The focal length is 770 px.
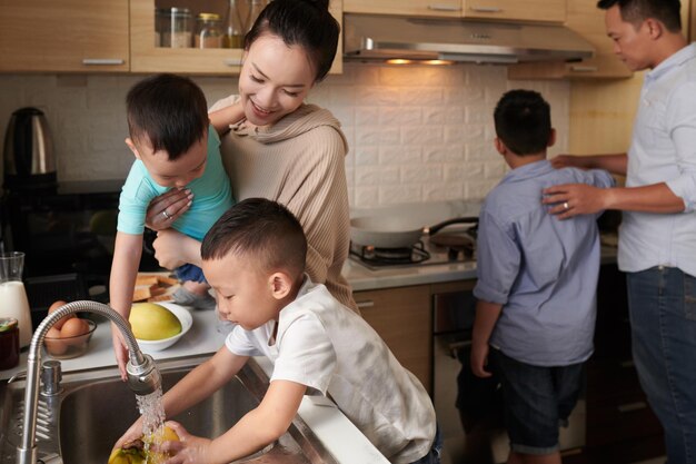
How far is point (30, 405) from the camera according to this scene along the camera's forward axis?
96cm

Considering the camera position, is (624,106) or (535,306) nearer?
(535,306)

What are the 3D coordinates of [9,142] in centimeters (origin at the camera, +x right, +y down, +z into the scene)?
(-113, -30, 256)

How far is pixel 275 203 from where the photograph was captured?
131 cm

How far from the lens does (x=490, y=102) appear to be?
3447mm

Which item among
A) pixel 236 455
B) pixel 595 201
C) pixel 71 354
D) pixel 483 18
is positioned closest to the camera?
pixel 236 455

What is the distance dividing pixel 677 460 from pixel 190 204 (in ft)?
6.04

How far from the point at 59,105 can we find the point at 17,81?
16 cm

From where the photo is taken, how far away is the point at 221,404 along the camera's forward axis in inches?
61.8

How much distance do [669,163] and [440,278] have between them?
0.83m

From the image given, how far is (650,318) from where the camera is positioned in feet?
8.13

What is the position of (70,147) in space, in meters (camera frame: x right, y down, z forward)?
(-1.01, -0.31, 2.81)

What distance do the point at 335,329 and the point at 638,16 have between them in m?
1.75

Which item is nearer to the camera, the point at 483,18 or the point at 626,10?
the point at 626,10

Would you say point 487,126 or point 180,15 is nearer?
point 180,15

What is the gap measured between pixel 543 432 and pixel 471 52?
1.36 m

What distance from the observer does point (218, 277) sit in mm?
1231

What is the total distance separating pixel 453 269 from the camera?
8.85ft

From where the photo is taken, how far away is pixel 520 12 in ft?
9.93

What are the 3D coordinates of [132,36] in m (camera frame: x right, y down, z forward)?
(-0.69, -0.63, 2.47)

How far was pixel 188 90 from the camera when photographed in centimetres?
134

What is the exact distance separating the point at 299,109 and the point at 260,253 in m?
0.40

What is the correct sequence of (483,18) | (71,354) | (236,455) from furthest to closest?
(483,18) → (71,354) → (236,455)
